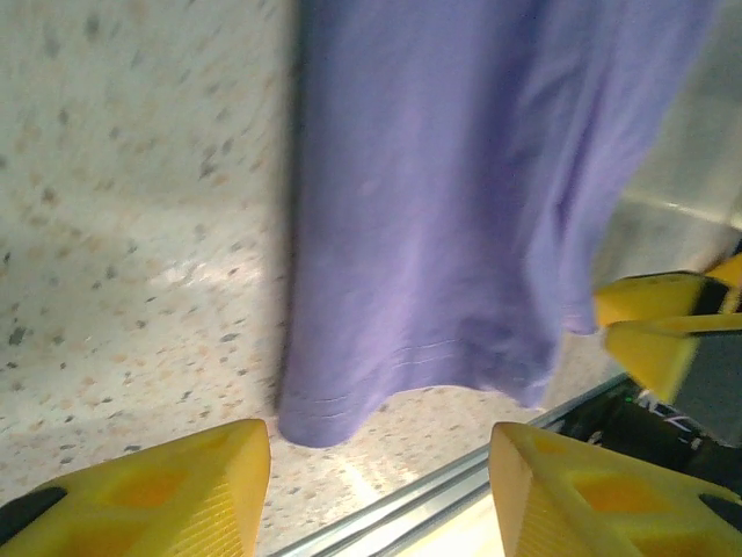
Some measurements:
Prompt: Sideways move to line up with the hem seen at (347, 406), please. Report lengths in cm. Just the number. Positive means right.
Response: -0.9

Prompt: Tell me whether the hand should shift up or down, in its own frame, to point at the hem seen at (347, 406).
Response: down

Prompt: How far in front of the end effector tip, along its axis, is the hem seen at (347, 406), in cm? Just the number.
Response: 3.9

